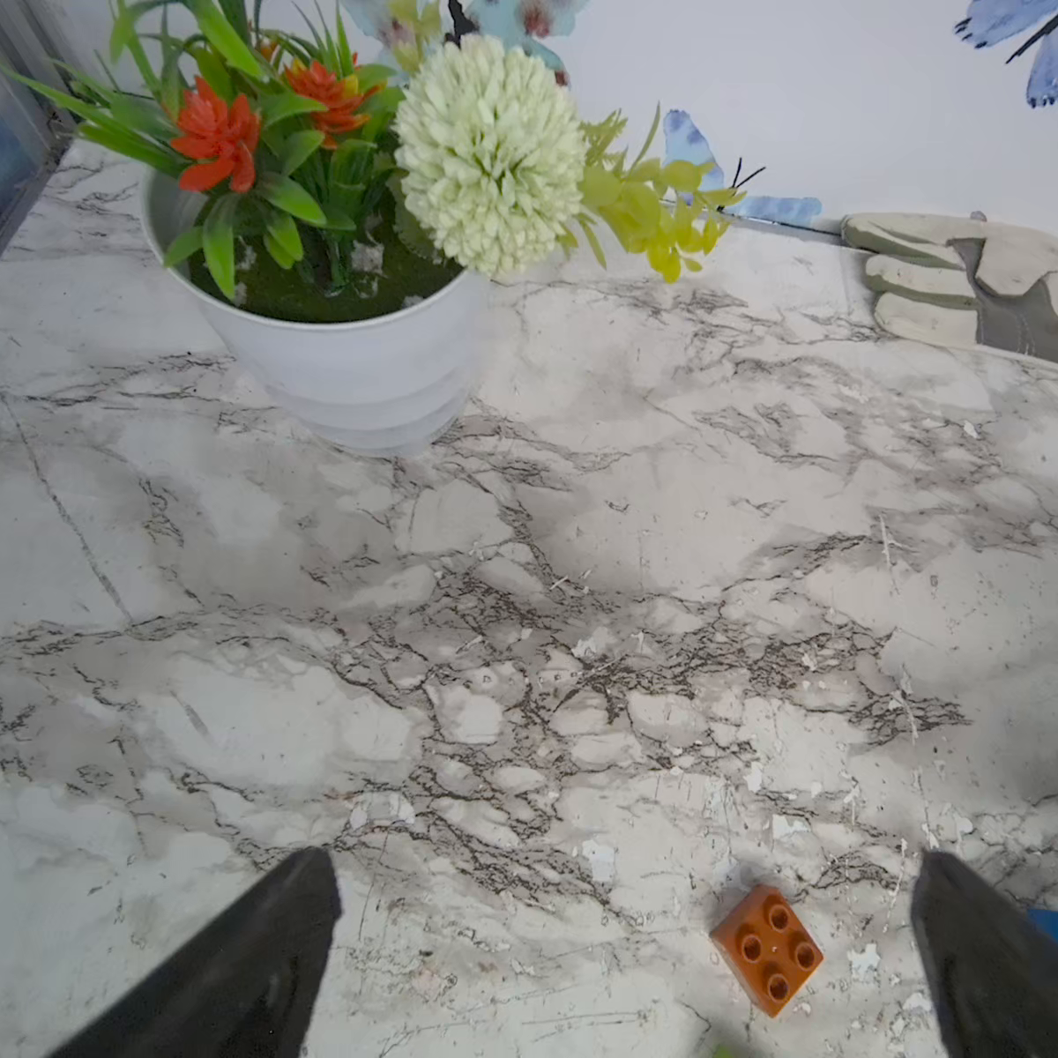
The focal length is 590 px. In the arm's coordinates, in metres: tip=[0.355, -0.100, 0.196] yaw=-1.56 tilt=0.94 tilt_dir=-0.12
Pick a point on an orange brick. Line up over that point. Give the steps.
Orange brick: at (769, 949)
Spot straight below the gripper: (540, 862)
Offset right in the picture ≈ 0.092 m
Offset up in the picture ≈ -0.029 m
Picture right, in the arm's axes = (cos(yaw), sin(yaw)) = (cos(-1.56), sin(-1.56)) = (0.011, -1.000)
Picture up, in the arm's axes = (-sin(yaw), cos(yaw)) = (1.000, 0.011)
Move = offset right × picture right + offset up × picture up = 0.092 × (0.011, -1.000) + (-0.029) × (1.000, 0.011) = (-0.028, -0.092) m
Target = tip + move = (0.355, -0.100) + (-0.028, -0.092) = (0.327, -0.192) m
Length of the move = √((-0.028)² + (-0.092)²) = 0.096 m
Already lined up (within 0.02 m)? 0.096 ≥ 0.02, so no
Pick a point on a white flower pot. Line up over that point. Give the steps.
White flower pot: at (346, 376)
Spot straight below the gripper: (540, 862)
Offset right in the picture ≈ -0.091 m
Offset up in the picture ≈ 0.161 m
Picture right, in the arm's axes = (cos(yaw), sin(yaw)) = (cos(-1.56), sin(-1.56)) = (0.011, -1.000)
Picture up, in the arm's axes = (-sin(yaw), cos(yaw)) = (1.000, 0.011)
Move = offset right × picture right + offset up × picture up = -0.091 × (0.011, -1.000) + 0.161 × (1.000, 0.011) = (0.160, 0.093) m
Target = tip + move = (0.355, -0.100) + (0.160, 0.093) = (0.515, -0.007) m
Length of the move = √(0.160² + 0.093²) = 0.185 m
Already lined up (within 0.02 m)? 0.185 ≥ 0.02, so no
